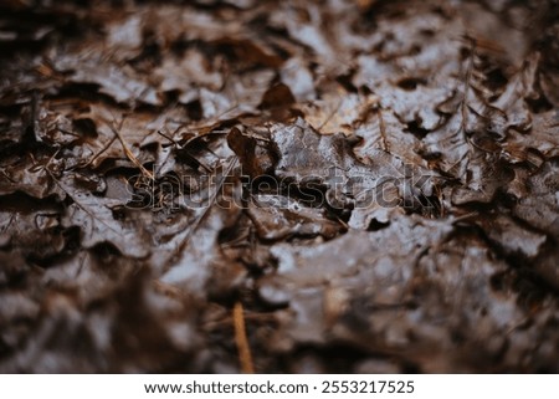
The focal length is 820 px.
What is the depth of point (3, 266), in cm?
35.7
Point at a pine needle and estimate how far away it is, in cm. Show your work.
Location: (242, 339)
Edges: (236, 302), (247, 373)
Apparent span = sqrt((247 - 236)^2 + (373 - 302)^2) = 72 px
Real span: about 3.0 cm
Depth = focal length * real span / apparent span = 820 * 3.0 / 72 = 34.2 cm
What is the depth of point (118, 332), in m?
0.342
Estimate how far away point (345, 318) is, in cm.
34.4
